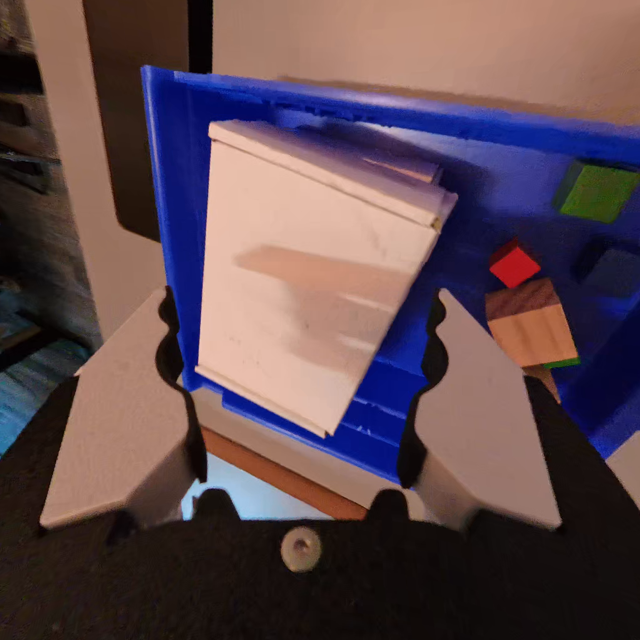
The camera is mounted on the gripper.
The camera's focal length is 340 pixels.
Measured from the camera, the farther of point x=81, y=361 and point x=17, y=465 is point x=81, y=361.
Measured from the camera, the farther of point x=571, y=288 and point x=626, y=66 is point x=571, y=288.
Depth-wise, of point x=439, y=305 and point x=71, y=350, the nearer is point x=439, y=305.
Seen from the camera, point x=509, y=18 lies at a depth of 0.18 m.
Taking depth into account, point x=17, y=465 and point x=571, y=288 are 0.28 m apart.
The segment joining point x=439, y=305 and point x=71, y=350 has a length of 2.46 m.
